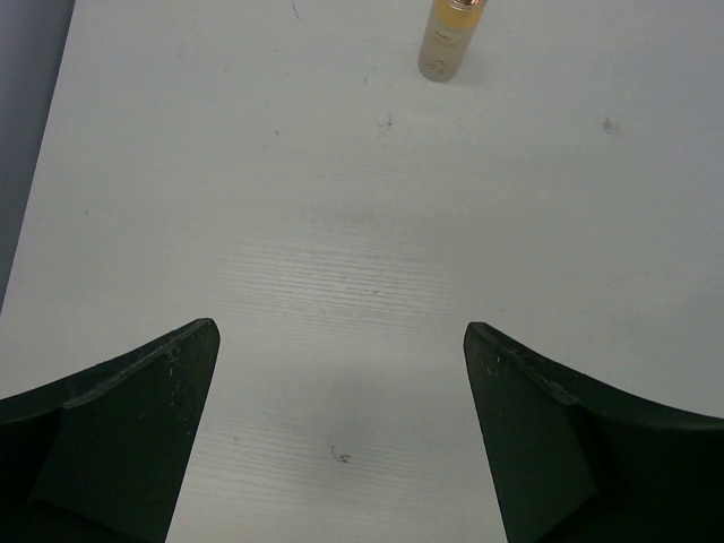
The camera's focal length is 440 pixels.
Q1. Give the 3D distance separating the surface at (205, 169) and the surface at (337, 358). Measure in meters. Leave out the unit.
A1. 0.190

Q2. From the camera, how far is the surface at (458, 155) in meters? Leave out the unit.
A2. 0.371

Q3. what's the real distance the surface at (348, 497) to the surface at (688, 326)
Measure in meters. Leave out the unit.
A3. 0.304

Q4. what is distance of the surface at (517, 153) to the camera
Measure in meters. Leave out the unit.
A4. 0.373

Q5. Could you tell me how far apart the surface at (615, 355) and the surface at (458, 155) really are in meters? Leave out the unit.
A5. 0.206

